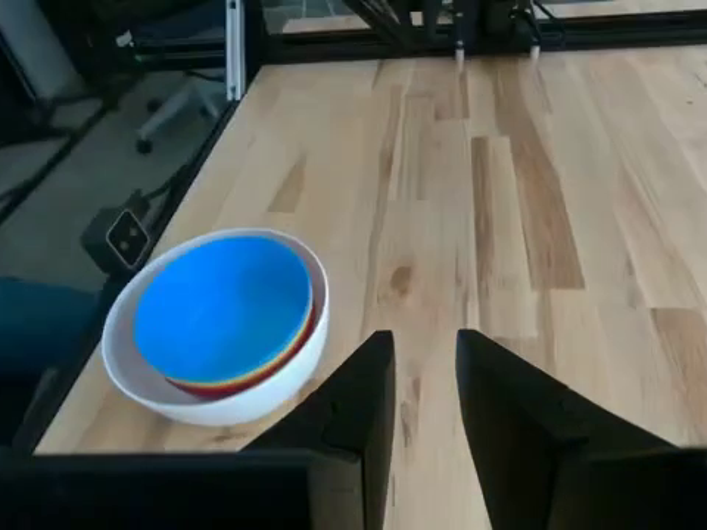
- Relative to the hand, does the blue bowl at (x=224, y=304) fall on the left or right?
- left
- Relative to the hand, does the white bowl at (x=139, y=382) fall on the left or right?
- left
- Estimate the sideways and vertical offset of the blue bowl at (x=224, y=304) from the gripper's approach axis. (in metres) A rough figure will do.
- left by 0.14 metres, down by 0.11 metres
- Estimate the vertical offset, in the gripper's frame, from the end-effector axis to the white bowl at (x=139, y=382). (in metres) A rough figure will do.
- down by 0.12 metres
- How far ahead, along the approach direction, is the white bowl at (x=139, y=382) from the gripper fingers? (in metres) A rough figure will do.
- approximately 0.17 metres
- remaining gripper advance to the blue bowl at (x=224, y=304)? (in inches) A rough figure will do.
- approximately 10 inches
